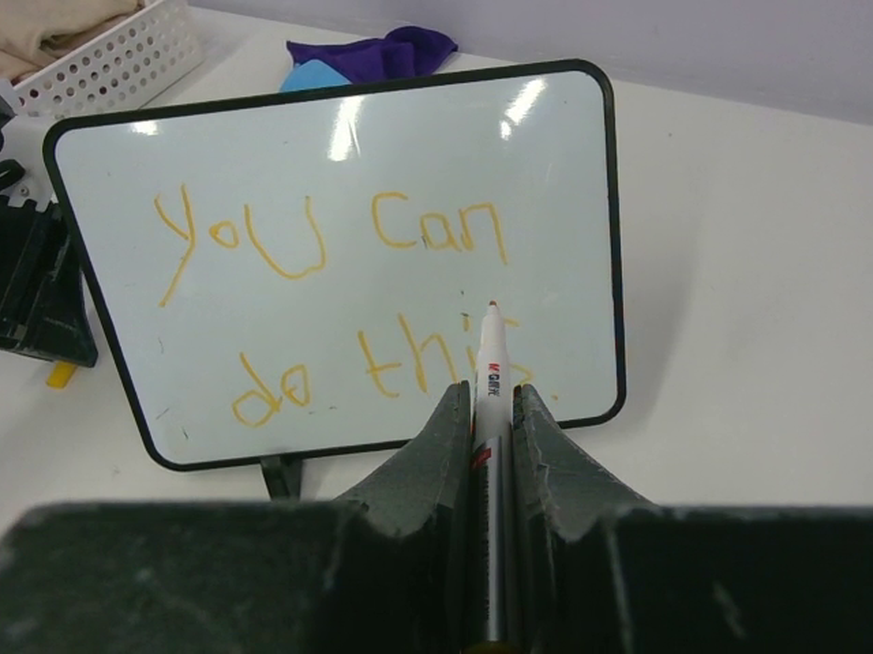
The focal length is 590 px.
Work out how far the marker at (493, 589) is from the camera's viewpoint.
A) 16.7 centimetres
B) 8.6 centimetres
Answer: B
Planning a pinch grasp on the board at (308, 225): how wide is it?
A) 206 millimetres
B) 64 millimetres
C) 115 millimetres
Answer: A
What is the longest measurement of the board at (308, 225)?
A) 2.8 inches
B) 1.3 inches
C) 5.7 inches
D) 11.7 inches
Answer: D
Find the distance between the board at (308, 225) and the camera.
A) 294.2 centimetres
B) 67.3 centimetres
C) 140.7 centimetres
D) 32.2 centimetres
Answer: D
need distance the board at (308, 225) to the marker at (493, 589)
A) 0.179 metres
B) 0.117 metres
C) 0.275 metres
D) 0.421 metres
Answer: C
